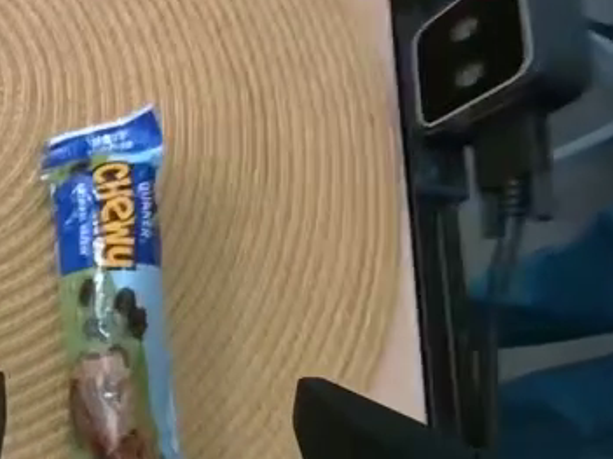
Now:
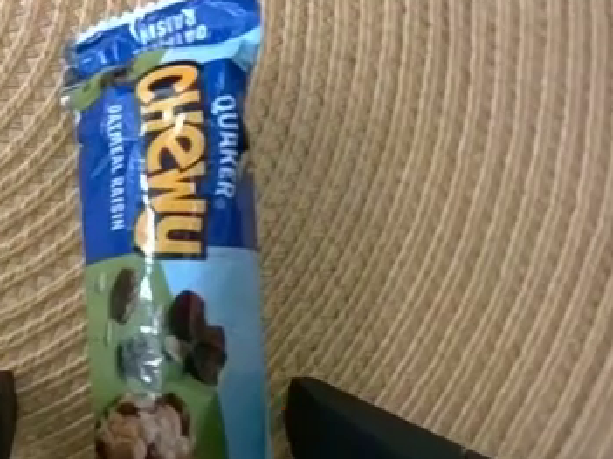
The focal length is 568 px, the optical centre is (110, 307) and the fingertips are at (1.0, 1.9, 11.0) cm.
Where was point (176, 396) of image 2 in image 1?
[120, 346]
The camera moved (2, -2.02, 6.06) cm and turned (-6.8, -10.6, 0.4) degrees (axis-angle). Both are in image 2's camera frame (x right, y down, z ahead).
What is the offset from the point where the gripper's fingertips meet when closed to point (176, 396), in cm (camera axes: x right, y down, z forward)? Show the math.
Same point in image 1: (120, 346)
Lens distortion: small
Without the rotation = (120, 346) rotated by (6.8, 10.6, -0.4) degrees = (227, 278)
Parallax in y = 278 - 396 = -118 px
Pixels from centre = 278 - 307 = -29 px
Depth = (focal length * move down - pixels from centre * move ahead) / parallax = (568 * (-2.02) - (-29) * 6.06) / (-118) = (-1147.36 - (-175.74)) / (-118) = -971.62 / (-118) = 8.2 cm
Right of the camera = (x - centre x) * depth / focal length = (176 - 110) * 8.2 / 568 = 1.0 cm
Down from the camera = (y - centre y) * depth / focal length = (396 - 307) * 8.2 / 568 = 1.3 cm
Offset = (right, down, depth) - fingertips = (1.0, 1.3, 8.2) - (1.0, 1.9, 11.0) = (0.0, -0.6, -2.8) cm
Is that point where the fingertips would close? maybe
